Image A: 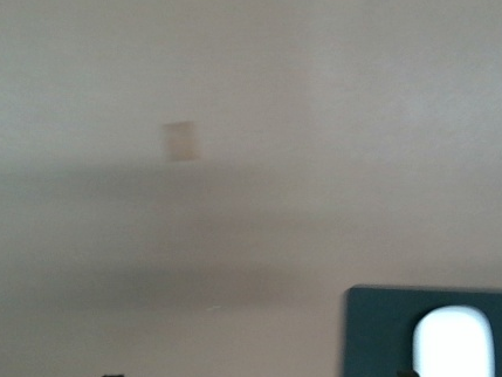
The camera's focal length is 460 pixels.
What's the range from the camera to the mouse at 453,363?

344 millimetres

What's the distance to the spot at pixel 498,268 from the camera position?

350 millimetres

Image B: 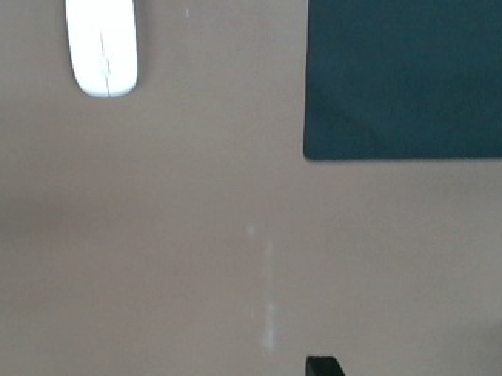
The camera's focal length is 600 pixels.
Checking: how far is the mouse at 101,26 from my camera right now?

496 millimetres

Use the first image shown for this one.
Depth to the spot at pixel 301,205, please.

358 millimetres

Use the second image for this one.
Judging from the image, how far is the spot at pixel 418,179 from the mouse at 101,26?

328 millimetres

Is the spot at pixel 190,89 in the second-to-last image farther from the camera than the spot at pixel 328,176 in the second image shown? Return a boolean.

False

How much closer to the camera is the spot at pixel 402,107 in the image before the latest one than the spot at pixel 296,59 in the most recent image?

197 millimetres

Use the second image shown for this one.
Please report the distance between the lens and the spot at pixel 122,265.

583 millimetres

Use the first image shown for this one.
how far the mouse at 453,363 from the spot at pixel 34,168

368 millimetres

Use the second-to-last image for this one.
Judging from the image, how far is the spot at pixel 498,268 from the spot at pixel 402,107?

154 millimetres

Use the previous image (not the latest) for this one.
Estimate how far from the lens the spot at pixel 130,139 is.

364 millimetres

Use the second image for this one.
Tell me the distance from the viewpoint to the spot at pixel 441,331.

650 millimetres

